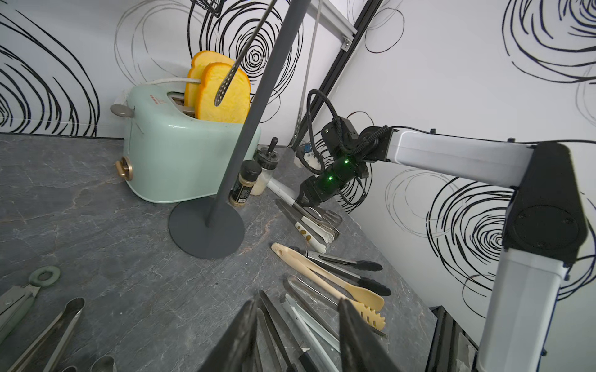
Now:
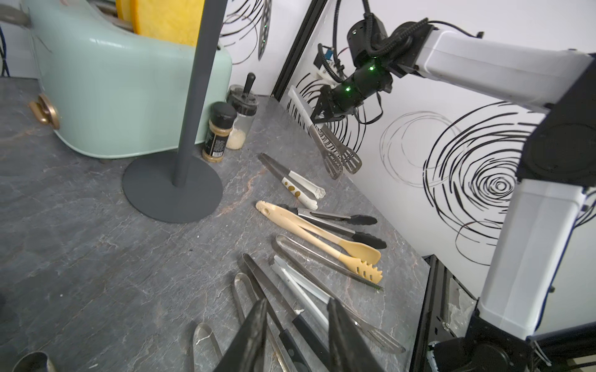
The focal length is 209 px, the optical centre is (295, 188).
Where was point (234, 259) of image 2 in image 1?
[251, 295]
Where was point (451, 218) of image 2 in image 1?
[456, 269]
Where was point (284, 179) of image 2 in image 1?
[297, 224]
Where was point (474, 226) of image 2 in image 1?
[479, 279]
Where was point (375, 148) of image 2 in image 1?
[381, 198]
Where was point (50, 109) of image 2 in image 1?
[129, 166]
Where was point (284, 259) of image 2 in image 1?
[294, 298]
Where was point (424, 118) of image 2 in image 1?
[424, 174]
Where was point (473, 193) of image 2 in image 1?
[475, 246]
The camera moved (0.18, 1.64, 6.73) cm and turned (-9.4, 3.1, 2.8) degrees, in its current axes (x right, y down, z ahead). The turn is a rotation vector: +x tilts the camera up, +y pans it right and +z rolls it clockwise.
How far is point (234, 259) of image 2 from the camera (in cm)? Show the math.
In image 1: (251, 295)
Lens distortion: small, but non-square pixels can throw off triangulation
Depth ≈ 31.2 cm
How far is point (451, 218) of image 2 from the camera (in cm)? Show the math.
In image 1: (456, 269)
Lens distortion: small
With the camera's turn undone = (456, 269) rotated by (9.4, -3.1, -2.8) degrees = (435, 222)
Shift in x = 435 - 451 = -16 px
Pixels from centre = 435 - 295 = 140 px
Depth = (focal length · move right - pixels from centre · move ahead) / shift = (209 · 0.18 - 140 · 6.73) / (-16) = (37.62 - 942.2) / (-16) = -904.58 / (-16) = 56.5 cm
